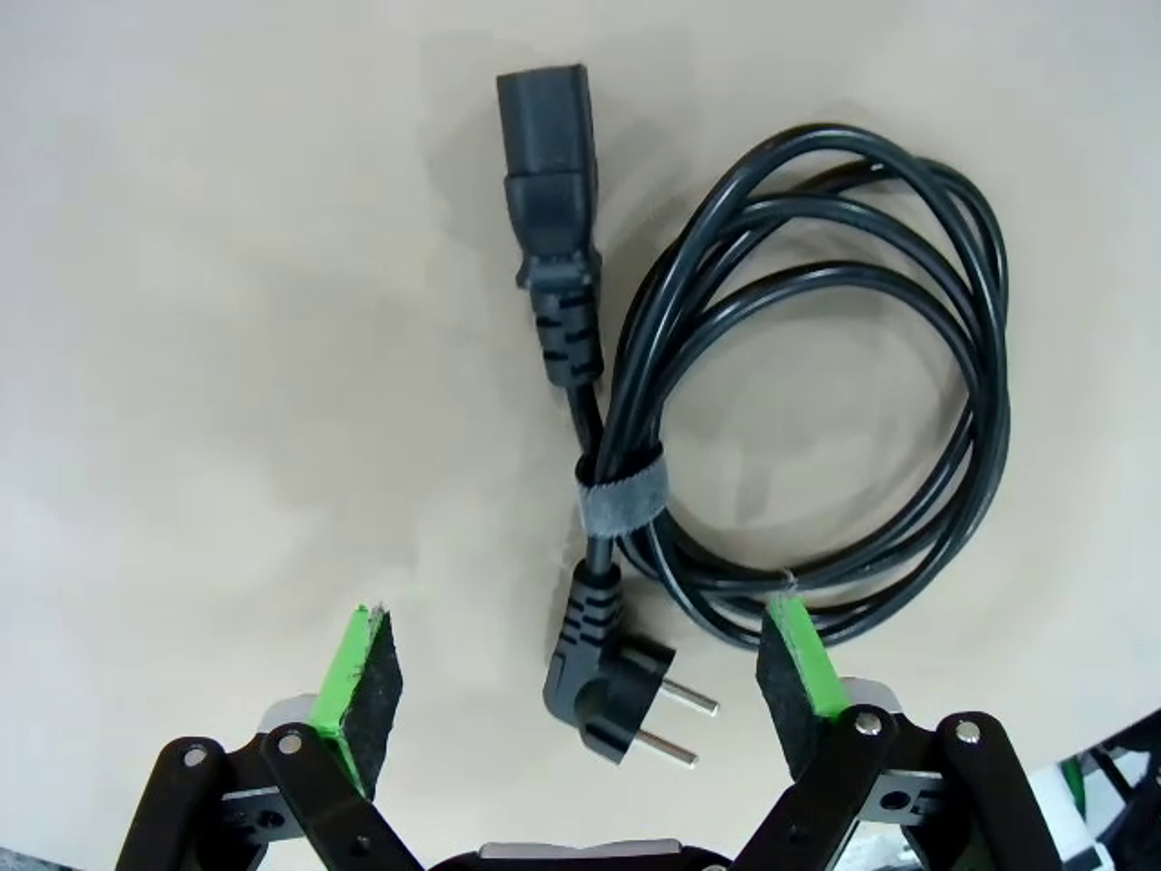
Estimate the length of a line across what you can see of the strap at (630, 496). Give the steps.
Actual span ≈ 2.0 cm
Edges: (583, 518), (666, 481)
Span in pixels = sqrt((666 - 583)^2 + (518 - 481)^2) = 91 px
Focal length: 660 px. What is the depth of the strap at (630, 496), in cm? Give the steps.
Depth = focal length * actual span / span in pixels = 660 * 2.0 / 91 = 14.5 cm
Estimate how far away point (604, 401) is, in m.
0.149
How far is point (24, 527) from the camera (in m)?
0.145
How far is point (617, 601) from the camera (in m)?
0.159
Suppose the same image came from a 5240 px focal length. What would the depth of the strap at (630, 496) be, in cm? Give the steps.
Depth = focal length * actual span / span in pixels = 5240 * 2.0 / 91 = 115.2 cm
